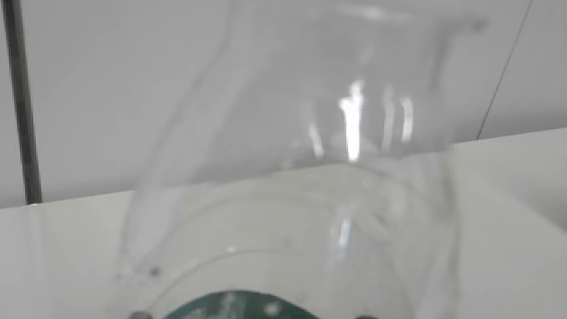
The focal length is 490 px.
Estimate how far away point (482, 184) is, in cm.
37.5
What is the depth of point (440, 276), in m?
0.27
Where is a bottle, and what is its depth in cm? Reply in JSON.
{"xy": [291, 221], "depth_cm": 29.4}
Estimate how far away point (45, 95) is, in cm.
25.8
